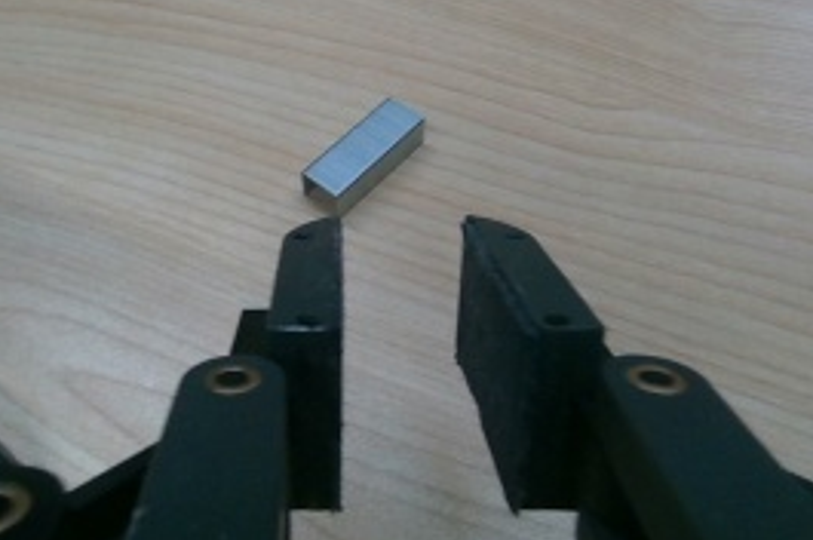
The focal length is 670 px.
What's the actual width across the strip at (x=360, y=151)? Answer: About 0.015 metres.
